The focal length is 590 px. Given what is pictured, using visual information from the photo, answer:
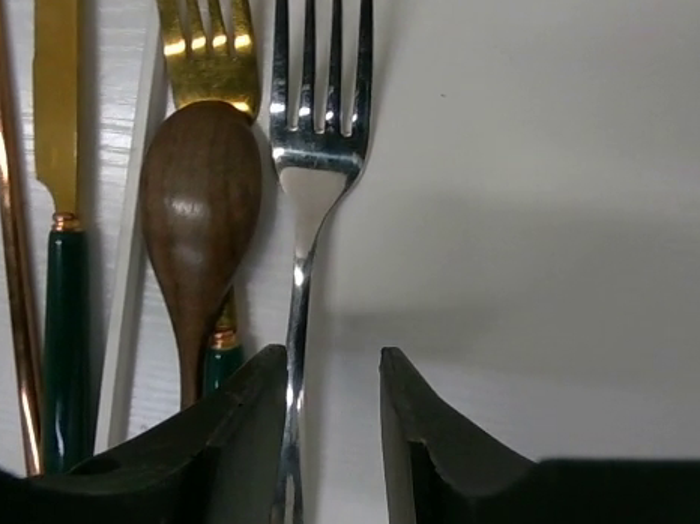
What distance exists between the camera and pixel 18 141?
0.164m

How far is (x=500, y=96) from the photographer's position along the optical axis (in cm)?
14.9

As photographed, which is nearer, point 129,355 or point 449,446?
point 449,446

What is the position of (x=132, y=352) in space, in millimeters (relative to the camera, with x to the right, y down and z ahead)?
(-64, 27, 174)

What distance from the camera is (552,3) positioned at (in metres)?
0.144

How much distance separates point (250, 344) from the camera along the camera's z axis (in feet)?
0.556

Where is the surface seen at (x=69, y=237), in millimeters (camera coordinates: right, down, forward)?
(-77, -7, 162)

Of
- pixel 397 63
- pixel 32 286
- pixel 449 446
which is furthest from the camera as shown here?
pixel 32 286

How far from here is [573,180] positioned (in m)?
0.152

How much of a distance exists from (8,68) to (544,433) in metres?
0.180

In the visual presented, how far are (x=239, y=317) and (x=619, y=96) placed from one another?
116mm

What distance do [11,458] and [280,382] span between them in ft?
0.380

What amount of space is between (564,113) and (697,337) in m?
0.071

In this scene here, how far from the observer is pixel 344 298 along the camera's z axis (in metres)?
0.164

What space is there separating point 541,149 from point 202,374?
0.361 feet

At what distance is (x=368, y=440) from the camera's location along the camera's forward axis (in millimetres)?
173

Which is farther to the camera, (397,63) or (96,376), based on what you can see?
(96,376)

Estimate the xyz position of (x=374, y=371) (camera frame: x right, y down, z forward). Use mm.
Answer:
(7, 31, 168)

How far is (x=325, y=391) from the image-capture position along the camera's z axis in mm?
170

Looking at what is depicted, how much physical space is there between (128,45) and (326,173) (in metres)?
0.061

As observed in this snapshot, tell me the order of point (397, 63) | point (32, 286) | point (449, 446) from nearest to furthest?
point (449, 446) → point (397, 63) → point (32, 286)

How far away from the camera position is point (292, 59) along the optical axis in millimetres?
152

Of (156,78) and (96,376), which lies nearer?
(156,78)
